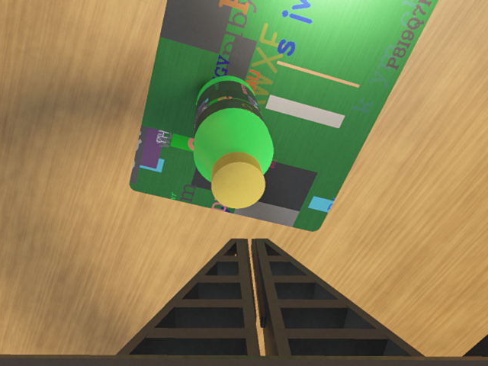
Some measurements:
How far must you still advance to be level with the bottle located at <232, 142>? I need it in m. Around 0.119 metres to go.
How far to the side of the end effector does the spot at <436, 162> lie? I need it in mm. About 201 millimetres to the right.
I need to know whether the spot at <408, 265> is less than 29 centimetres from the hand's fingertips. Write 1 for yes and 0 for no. 0
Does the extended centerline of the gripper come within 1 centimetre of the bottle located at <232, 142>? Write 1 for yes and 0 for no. 0
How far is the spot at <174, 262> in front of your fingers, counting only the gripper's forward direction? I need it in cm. 23.3 centimetres from the fingertips.
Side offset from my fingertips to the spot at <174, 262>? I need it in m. Around 0.053 metres to the left.
